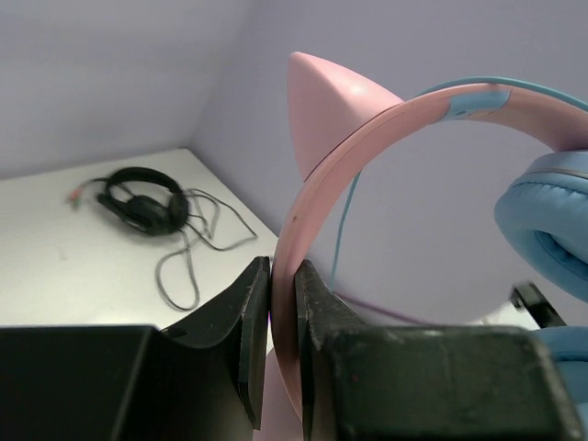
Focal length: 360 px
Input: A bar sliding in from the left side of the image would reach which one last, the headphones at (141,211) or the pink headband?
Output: the pink headband
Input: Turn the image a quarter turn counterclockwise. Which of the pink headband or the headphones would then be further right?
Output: the headphones
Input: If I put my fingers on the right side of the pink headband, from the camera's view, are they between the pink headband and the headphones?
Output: no
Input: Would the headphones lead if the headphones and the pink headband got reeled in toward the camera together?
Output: no
